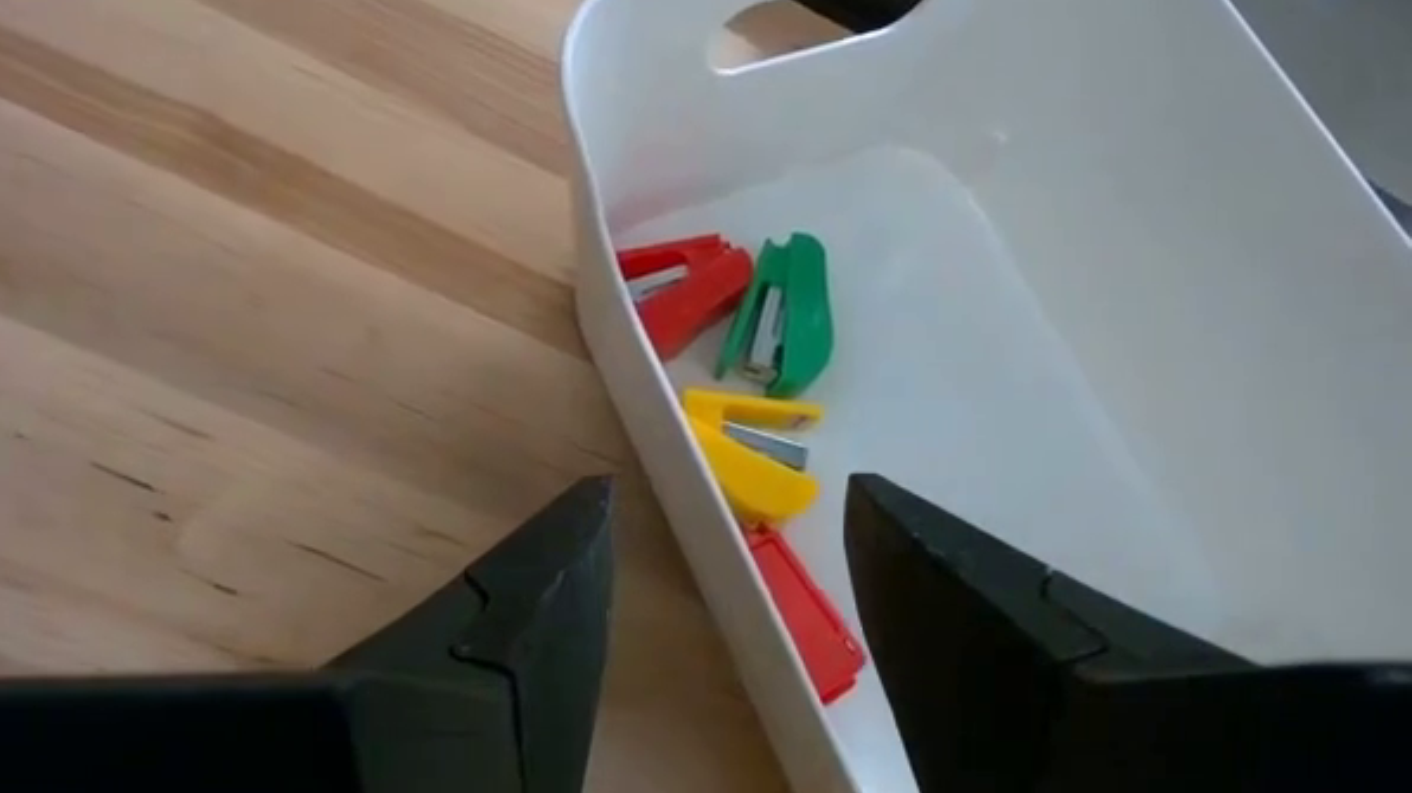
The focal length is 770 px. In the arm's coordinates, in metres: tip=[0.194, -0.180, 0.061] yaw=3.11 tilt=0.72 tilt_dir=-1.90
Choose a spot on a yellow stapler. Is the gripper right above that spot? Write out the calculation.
Yellow stapler: pixel (756, 462)
Where the gripper would land: (707, 517)
Gap right in the image: about 0.023 m
Gap up in the image: about 0.018 m
Image right, in the arm's axes = (cos(yaw), sin(yaw)) = (cos(3.11), sin(3.11)) = (-1.000, 0.032)
Image up, in the arm's axes = (-sin(yaw), cos(yaw)) = (-0.032, -1.000)
Move = gap right * image right + gap up * image up = 0.023 * (-1.000, 0.032) + 0.018 * (-0.032, -1.000) = (-0.024, -0.017) m
Target = tip + move = (0.194, -0.180) + (-0.024, -0.017) = (0.170, -0.197) m
Length of the move = sqrt((-0.024)^2 + (-0.017)^2) = 0.029 m
Lined up (within 0.02 m)? 0.029 >= 0.02, so no
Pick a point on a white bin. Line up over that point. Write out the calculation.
White bin: pixel (1119, 372)
Where the gripper would land: (707, 517)
Gap right in the image: about 0.129 m
Gap up in the image: about 0.048 m
Image right, in the arm's axes = (cos(yaw), sin(yaw)) = (cos(3.11), sin(3.11)) = (-1.000, 0.032)
Image up, in the arm's axes = (-sin(yaw), cos(yaw)) = (-0.032, -1.000)
Move = gap right * image right + gap up * image up = 0.129 * (-1.000, 0.032) + 0.048 * (-0.032, -1.000) = (-0.131, -0.044) m
Target = tip + move = (0.194, -0.180) + (-0.131, -0.044) = (0.063, -0.224) m
Length of the move = sqrt((-0.131)^2 + (-0.044)^2) = 0.138 m
Lined up before the move (within 0.02 m)? 0.138 >= 0.02, so no
